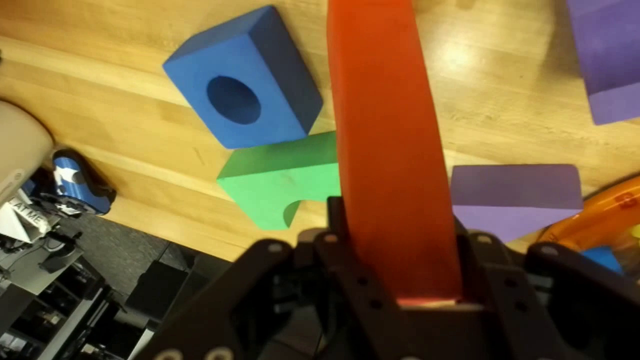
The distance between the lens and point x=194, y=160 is 0.376 m.
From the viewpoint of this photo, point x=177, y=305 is 2.312 m away.
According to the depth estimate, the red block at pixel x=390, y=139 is 0.141 m from the camera.
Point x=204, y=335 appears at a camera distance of 0.082 m.
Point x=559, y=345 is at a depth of 0.073 m.
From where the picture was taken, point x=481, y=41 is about 0.198 m away.
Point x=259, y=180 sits 0.300 m from the camera.
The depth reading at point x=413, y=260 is 0.128 m.
